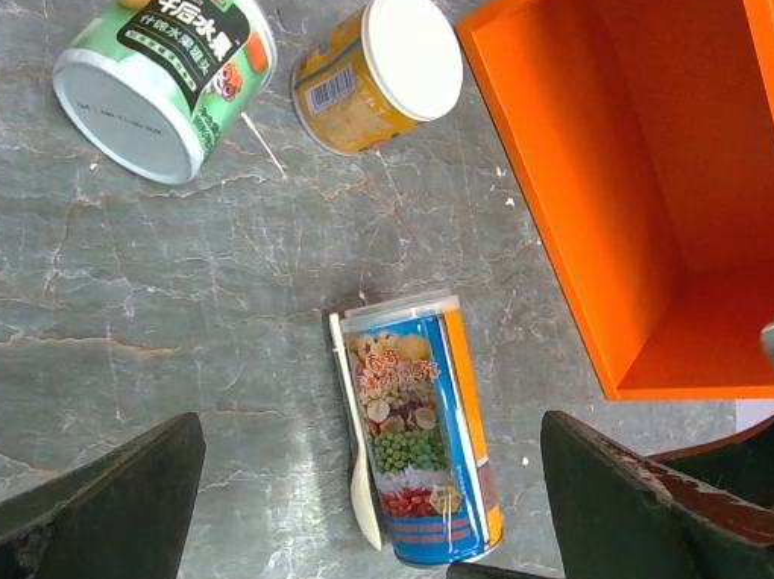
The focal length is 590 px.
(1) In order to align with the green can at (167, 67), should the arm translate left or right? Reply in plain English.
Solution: I'm going with left.
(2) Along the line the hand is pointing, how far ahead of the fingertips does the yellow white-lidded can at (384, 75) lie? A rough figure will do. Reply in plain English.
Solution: 20 cm from the fingertips.
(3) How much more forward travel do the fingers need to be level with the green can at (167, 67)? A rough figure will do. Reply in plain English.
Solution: 14 cm forward.
